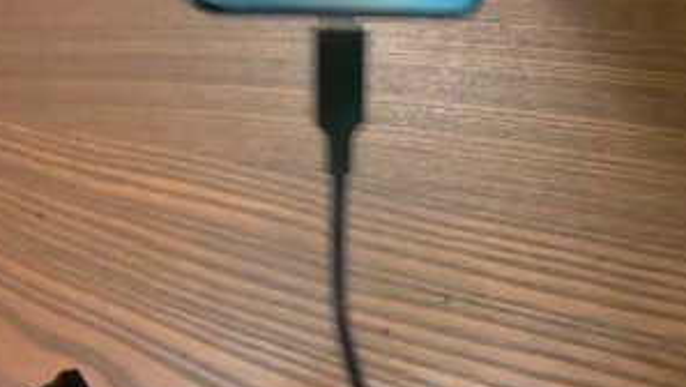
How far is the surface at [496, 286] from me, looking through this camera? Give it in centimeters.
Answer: The depth is 29.9 cm.
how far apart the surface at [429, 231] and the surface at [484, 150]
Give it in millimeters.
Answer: Estimated: 42 mm.
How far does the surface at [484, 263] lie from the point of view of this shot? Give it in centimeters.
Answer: It's roughly 30.1 cm from the lens.
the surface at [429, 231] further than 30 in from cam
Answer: no
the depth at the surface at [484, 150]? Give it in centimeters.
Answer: It's about 29.8 cm away.
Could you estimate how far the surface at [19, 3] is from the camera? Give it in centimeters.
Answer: Depth: 45.3 cm.
